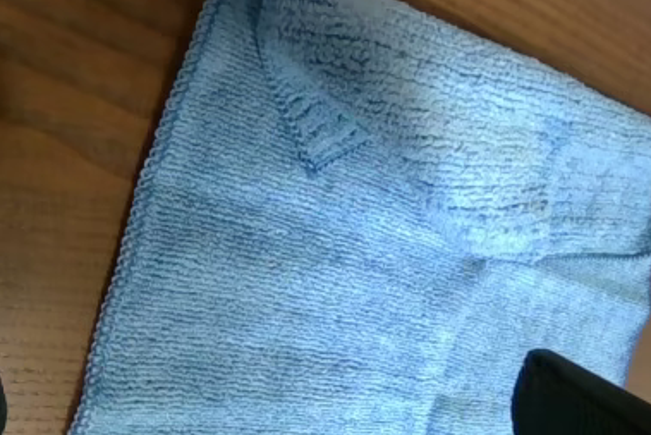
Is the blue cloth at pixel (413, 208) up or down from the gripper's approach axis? down
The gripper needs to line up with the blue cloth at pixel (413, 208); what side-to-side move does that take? right by 63 mm
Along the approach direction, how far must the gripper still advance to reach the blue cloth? 115 mm
